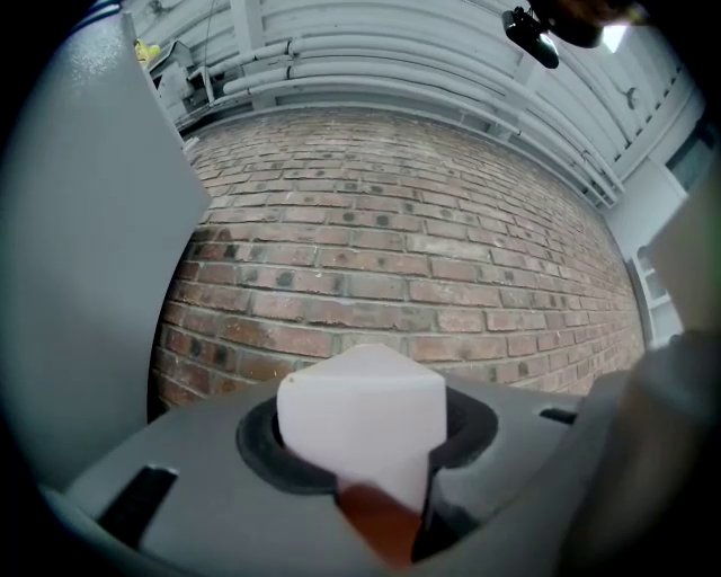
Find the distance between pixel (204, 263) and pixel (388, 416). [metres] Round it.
0.49 m

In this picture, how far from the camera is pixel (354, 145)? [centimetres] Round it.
54 cm

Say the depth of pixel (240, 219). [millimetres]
382 mm

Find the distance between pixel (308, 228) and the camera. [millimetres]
380 mm

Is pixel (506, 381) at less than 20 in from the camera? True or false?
true

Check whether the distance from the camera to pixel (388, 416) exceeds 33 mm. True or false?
true

